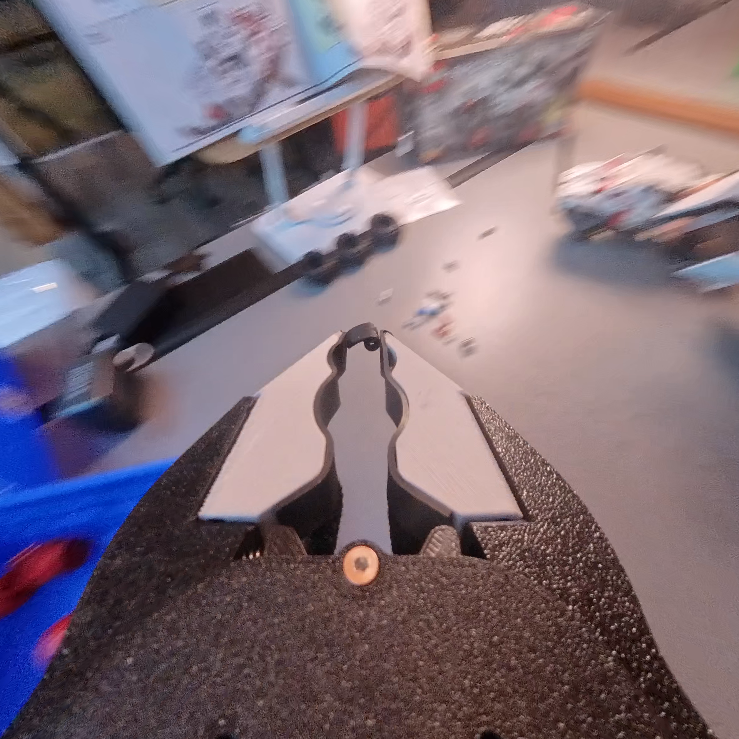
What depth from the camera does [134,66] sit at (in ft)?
0.888

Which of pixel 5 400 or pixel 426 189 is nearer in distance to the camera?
pixel 5 400

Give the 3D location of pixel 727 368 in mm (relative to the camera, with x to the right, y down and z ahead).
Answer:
(343, -1, 297)

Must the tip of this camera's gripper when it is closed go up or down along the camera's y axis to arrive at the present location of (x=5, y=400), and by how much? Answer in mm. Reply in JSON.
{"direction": "down", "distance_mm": 49}

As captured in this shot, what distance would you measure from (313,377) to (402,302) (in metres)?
0.308

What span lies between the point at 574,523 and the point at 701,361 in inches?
14.75

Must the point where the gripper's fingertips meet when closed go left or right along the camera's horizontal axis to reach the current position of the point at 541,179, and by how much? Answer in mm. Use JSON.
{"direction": "right", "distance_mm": 272}

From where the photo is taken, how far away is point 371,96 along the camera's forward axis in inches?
15.28

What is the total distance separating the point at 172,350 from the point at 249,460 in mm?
397

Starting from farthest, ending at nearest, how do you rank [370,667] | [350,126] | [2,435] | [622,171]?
[350,126]
[622,171]
[2,435]
[370,667]

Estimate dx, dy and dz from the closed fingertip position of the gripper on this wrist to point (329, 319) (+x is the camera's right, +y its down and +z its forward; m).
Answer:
(-0.051, -0.049, 0.242)

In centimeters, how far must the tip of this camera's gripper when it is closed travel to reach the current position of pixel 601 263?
39.0

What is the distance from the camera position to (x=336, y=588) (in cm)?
4.9

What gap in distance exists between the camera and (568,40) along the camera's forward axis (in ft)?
1.461

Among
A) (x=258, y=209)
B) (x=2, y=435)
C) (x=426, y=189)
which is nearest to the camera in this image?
(x=2, y=435)

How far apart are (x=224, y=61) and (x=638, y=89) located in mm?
677

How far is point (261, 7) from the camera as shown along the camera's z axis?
0.964 feet

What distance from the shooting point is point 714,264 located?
0.690ft

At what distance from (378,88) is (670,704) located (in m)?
0.521

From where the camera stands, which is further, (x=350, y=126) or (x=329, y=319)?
(x=350, y=126)

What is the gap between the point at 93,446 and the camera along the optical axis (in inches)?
13.45

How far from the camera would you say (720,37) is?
0.605 m

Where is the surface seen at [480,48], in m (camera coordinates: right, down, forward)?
(0.157, -0.451, 0.436)

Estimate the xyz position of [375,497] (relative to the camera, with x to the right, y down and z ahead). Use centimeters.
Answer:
(0.5, 11.5, 27.9)

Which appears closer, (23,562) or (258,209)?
(23,562)

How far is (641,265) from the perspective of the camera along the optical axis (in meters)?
0.377

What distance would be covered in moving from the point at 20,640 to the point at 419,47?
73.6 cm
